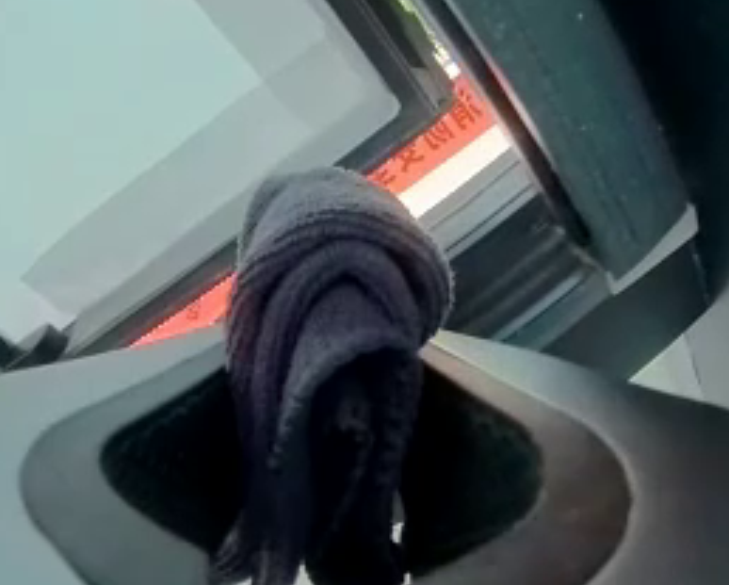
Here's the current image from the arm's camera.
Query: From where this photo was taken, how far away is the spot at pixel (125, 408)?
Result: Roughly 7.3 cm.
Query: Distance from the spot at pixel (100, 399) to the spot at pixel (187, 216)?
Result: Roughly 25.7 cm.
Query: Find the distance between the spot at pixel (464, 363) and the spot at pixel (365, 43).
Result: Roughly 19.0 cm.
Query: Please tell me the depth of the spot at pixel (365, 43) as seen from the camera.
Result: Roughly 20.8 cm.
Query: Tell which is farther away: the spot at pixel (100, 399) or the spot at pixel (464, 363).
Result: The spot at pixel (464, 363).
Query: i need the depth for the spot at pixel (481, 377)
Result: Roughly 8.9 cm.
